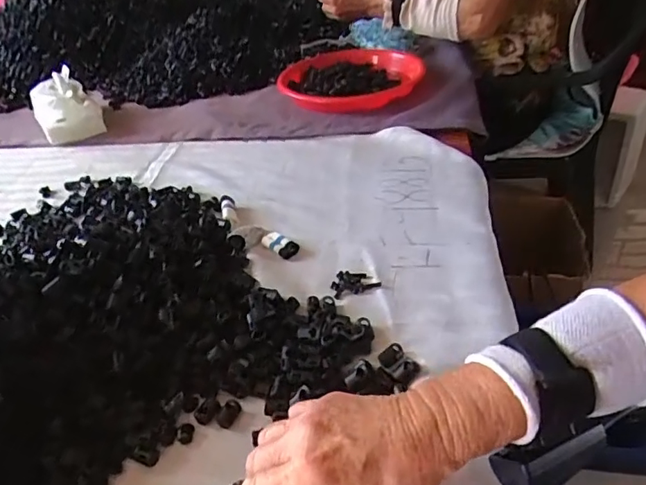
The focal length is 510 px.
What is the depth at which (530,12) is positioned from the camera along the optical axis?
0.69 m

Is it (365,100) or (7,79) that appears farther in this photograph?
(7,79)

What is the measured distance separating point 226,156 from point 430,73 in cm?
30.3

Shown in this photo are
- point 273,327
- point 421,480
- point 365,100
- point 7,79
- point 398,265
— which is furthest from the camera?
point 7,79

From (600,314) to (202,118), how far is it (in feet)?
2.14

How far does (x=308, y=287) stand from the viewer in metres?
0.48

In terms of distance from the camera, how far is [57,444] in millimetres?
344

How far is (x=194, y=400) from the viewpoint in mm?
397

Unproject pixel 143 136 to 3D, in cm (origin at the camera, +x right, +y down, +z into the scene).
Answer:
(-28.2, -16.5, 79.4)

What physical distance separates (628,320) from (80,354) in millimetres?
370

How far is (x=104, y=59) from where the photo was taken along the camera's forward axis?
97.9 cm

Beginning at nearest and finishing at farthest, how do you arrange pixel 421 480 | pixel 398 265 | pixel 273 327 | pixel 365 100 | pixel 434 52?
pixel 421 480 < pixel 273 327 < pixel 398 265 < pixel 365 100 < pixel 434 52

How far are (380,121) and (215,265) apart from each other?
340 millimetres

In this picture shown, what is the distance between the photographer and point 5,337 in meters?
0.36

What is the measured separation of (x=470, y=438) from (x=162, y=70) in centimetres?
86.6

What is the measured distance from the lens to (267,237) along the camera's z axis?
0.54m

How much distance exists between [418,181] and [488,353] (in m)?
0.31

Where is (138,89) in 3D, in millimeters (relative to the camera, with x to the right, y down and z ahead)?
(-332, -277, 916)

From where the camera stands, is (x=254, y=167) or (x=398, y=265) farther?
(x=254, y=167)

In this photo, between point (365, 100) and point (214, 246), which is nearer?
point (214, 246)

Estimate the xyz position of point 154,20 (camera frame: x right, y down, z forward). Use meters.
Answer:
(-0.347, -0.457, 1.044)

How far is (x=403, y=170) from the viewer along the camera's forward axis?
1.981 ft

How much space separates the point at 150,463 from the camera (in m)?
0.36
